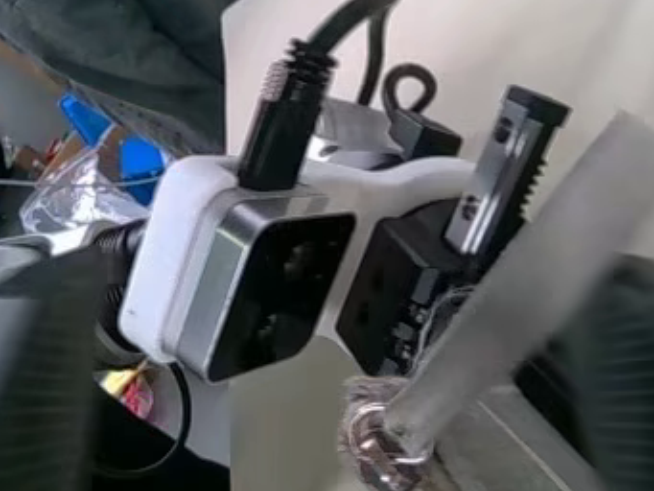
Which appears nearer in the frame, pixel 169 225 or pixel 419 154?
pixel 169 225

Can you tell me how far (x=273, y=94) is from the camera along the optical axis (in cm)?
17.5

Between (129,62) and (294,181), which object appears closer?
(294,181)

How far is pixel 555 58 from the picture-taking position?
34.5cm

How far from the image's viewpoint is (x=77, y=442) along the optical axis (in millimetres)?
83

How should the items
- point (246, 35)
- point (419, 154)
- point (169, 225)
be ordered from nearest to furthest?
point (169, 225), point (419, 154), point (246, 35)

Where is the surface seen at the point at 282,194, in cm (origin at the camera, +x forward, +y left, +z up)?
(17.8, 1.1, 1.2)

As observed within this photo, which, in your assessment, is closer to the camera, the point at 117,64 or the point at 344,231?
the point at 344,231

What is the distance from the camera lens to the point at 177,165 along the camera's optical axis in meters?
0.175

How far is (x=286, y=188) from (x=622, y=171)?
0.096 metres

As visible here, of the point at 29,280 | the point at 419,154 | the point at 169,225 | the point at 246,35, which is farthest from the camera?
the point at 246,35

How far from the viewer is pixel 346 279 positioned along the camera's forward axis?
20.8 cm

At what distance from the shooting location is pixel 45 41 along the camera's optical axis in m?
0.934

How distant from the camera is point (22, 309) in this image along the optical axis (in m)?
0.077

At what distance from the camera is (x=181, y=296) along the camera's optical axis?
0.172 metres

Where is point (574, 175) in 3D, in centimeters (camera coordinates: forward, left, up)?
(9.9, -3.2, 0.9)

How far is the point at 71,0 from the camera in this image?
3.011 ft

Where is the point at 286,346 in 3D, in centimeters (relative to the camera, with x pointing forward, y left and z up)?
(19.3, 1.0, -2.5)

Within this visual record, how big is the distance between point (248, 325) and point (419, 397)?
0.062 metres

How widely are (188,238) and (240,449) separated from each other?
0.567ft

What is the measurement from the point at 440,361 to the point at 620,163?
0.132 feet

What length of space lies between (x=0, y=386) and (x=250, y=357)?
11.8cm
